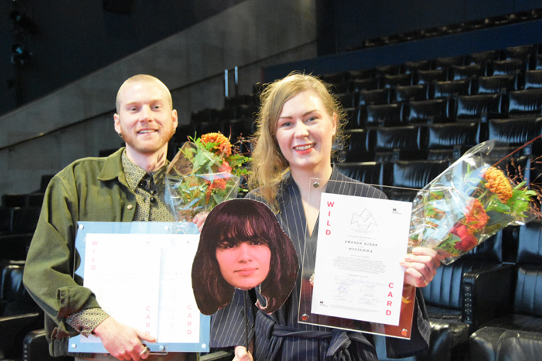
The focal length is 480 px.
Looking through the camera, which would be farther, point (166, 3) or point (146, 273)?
point (166, 3)

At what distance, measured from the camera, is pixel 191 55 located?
7.31 meters

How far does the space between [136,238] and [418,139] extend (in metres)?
3.24

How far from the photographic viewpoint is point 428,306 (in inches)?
96.7

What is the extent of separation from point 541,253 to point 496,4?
6.90 metres

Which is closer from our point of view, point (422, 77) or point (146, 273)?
point (146, 273)

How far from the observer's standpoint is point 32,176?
5559 millimetres

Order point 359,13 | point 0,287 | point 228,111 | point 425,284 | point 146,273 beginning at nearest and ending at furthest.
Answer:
point 425,284, point 146,273, point 0,287, point 228,111, point 359,13

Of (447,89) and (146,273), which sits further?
(447,89)

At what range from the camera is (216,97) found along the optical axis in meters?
7.80

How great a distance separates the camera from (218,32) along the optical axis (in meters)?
7.68

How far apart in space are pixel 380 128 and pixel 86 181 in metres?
3.25

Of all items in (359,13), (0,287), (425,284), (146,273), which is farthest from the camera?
(359,13)

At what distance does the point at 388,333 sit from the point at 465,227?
29 centimetres

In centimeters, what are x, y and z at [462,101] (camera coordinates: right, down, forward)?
(182, -75, 454)

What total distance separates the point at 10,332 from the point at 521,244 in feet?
8.20

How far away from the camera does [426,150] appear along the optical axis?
3824 mm

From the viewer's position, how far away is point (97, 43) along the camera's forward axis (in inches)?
249

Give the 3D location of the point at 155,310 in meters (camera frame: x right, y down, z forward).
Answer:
(-0.30, 0.34, 1.25)

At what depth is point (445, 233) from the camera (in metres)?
1.04

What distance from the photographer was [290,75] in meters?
1.31

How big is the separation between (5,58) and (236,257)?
5873 mm

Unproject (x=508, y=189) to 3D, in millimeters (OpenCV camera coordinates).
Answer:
(499, 19, 1006)
